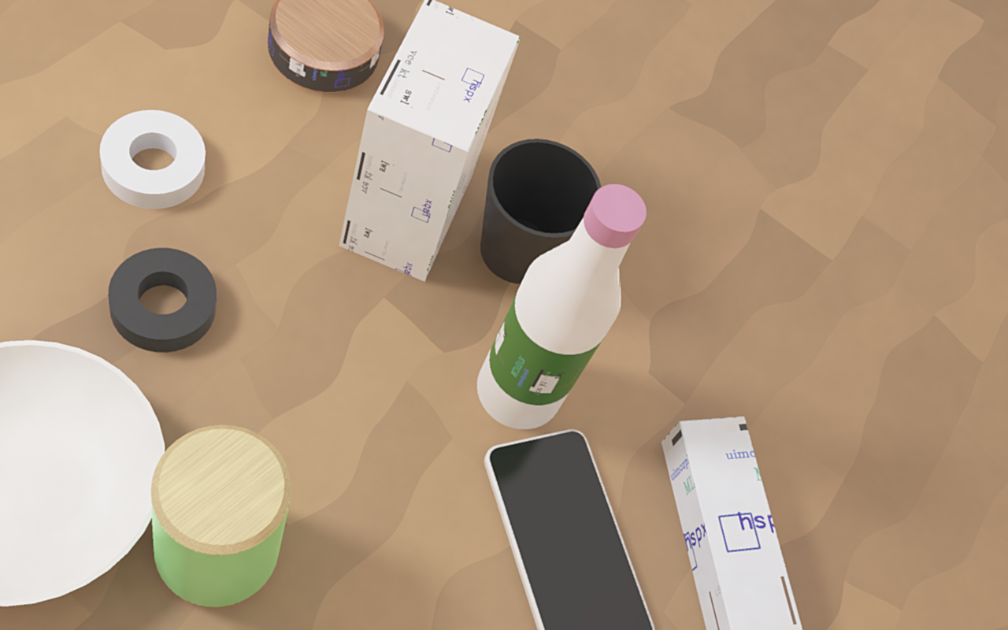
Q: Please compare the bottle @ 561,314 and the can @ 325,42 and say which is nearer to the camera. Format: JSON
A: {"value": "bottle"}
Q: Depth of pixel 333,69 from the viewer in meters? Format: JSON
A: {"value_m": 0.926}
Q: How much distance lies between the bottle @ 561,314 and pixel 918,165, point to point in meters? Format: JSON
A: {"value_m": 0.466}
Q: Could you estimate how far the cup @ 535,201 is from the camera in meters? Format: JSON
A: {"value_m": 0.916}
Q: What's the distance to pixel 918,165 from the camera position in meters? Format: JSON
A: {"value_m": 1.052}
